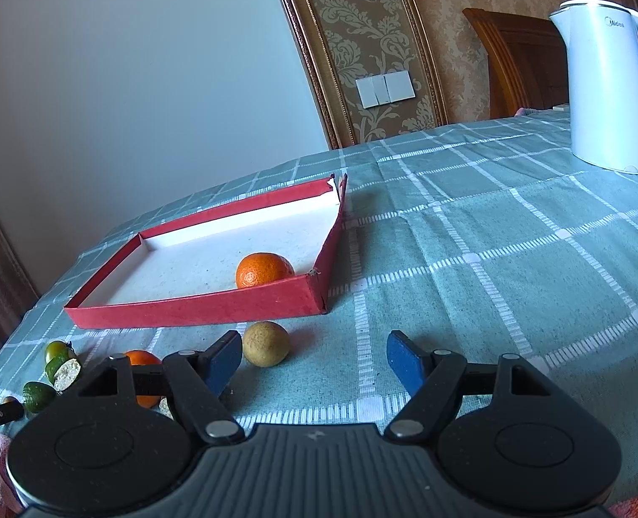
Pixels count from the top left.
Comparing how far the surface at (217,122) and the surface at (297,361) are from the camera, the nearer is the surface at (297,361).
The real-world distance between the surface at (398,195) and the surface at (297,361) is approximately 0.24 metres.
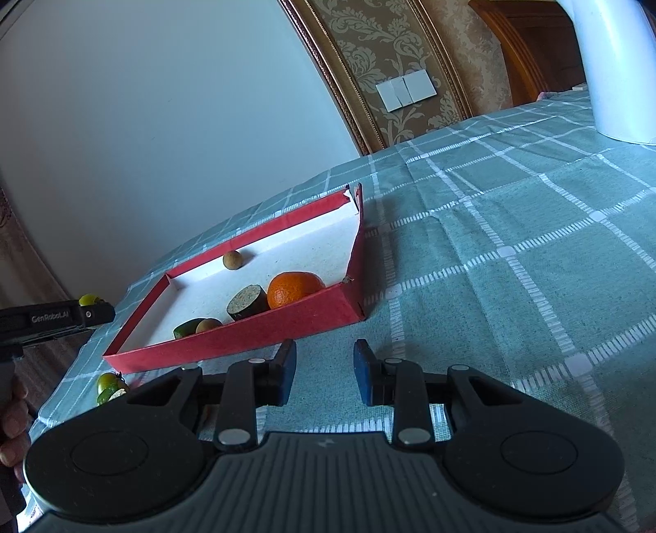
Comparing how far the surface at (199,128) and the surface at (153,354) are from the camera, the nearer is the surface at (153,354).
The real-world distance between the surface at (228,125) and the surface at (443,78) is approximately 0.66 metres.
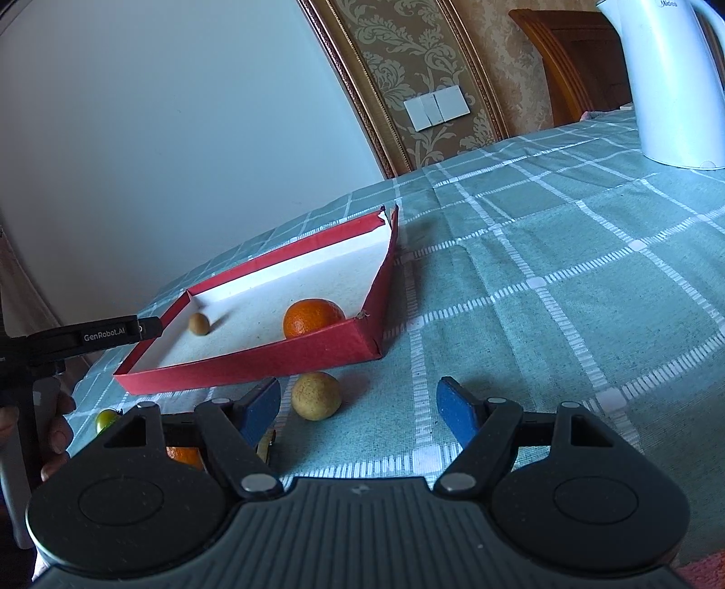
Comparing how far the surface at (457,417) and the surface at (118,188) are from the camera, the nearer is the surface at (457,417).
The real-world distance between the surface at (611,358) and the surface at (193,141) is approximately 0.99 metres.
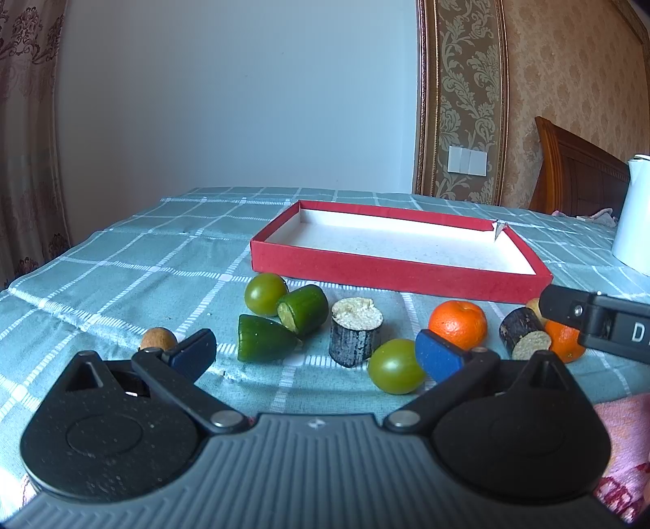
Comparing how far the surface at (170,262) and the surface at (406,95) are from the camera, the nearer is the surface at (170,262).
The real-world distance between the surface at (533,201) and the surface at (483,144) is approximately 0.41 metres.
